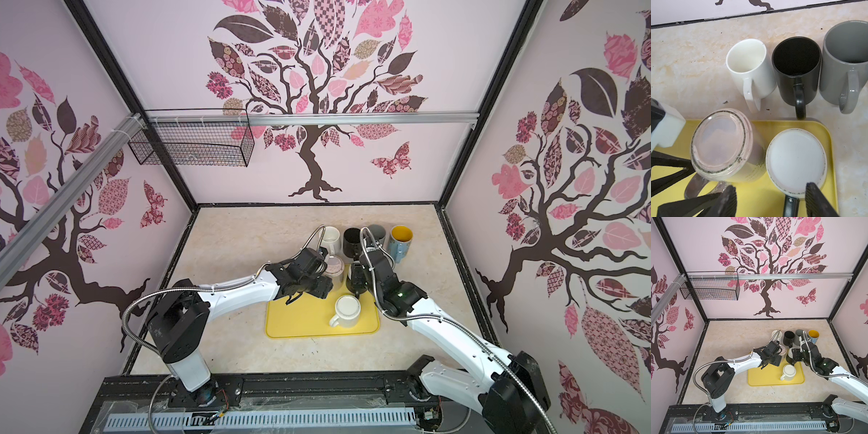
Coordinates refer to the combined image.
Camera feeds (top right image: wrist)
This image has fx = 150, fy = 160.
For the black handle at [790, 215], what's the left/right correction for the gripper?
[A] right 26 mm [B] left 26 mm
[A] right 26 mm
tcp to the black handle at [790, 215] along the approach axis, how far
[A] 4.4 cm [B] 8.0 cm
[A] 4.4 cm
